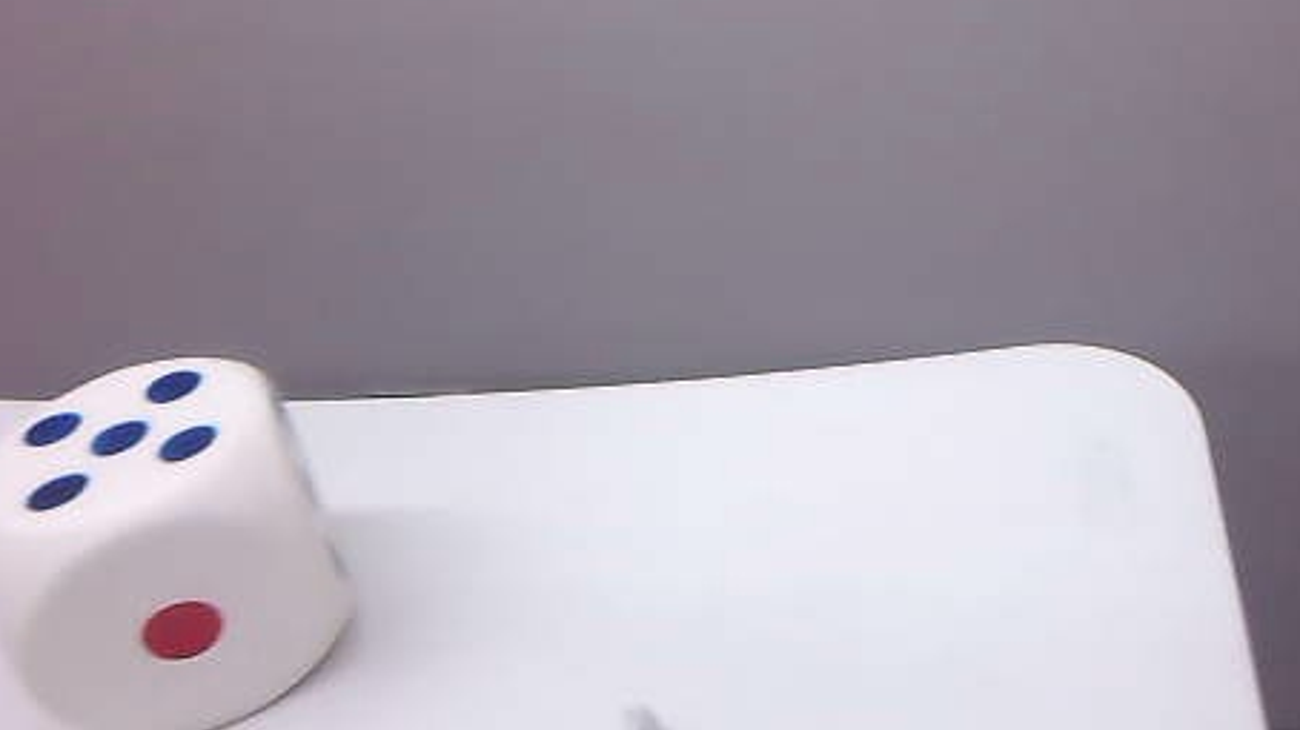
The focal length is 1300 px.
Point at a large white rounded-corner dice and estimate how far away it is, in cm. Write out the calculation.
Position in the image: (161, 551)
Edges: (89, 381), (219, 726)
Apparent size = √((219 - 89)² + (726 - 381)²) = 369 px
Actual size ≈ 10.7 cm
Distance = focal length · actual size / apparent size = 1300 · 10.7 / 369 = 37.7 cm
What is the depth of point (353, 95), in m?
0.847
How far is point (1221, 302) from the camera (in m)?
0.857
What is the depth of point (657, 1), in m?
0.786
